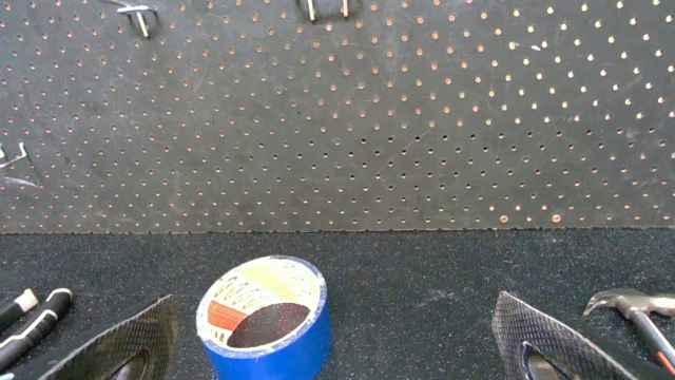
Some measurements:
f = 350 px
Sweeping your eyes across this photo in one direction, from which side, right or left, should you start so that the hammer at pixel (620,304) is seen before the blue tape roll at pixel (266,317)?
Right.
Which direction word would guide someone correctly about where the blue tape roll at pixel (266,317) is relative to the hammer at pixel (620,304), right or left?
Left.
